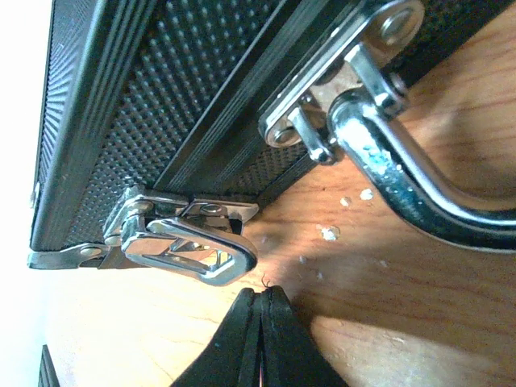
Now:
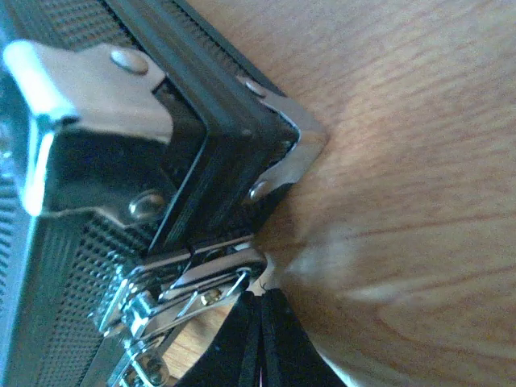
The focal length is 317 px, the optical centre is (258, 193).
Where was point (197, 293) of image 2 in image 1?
moved
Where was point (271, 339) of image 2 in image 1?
on the gripper
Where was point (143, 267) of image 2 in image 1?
moved
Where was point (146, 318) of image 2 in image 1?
moved
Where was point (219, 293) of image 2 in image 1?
moved
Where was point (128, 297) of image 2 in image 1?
moved
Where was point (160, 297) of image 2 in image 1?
moved
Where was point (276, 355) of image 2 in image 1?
on the gripper
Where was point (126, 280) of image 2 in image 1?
moved
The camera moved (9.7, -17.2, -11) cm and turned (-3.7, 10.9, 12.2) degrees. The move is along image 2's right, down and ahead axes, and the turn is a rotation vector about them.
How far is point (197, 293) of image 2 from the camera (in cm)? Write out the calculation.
In image 1: it moved, so can't triangulate
Depth ≈ 7.6 cm
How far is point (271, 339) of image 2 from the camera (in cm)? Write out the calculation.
In image 1: it moves with the camera, so can't triangulate
Depth ≈ 6.8 cm
